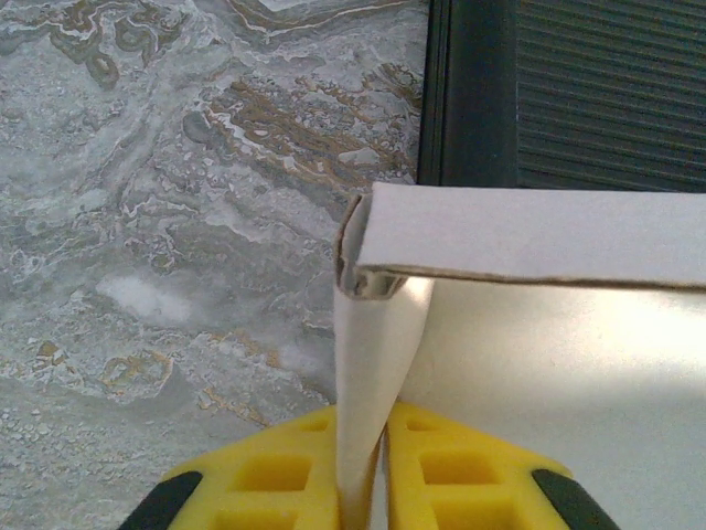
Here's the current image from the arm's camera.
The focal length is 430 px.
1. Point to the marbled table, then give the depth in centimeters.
(167,221), 16.0 centimeters
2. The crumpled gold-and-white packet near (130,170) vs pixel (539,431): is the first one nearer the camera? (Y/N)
The camera can't see the crumpled gold-and-white packet from here.
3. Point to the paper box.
(530,232)
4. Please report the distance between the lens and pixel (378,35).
19.9 centimeters
